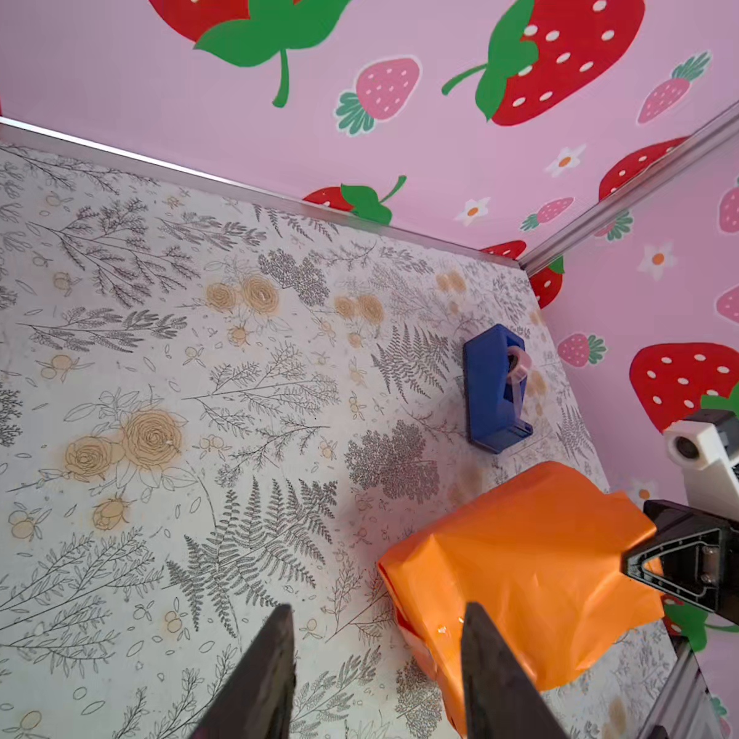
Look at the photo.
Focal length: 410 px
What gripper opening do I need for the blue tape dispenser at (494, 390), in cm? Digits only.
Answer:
7.8
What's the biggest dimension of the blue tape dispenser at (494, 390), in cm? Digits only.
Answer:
15.7
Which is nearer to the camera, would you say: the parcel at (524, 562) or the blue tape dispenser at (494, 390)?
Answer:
parcel
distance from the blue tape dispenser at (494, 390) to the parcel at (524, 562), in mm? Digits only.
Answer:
252
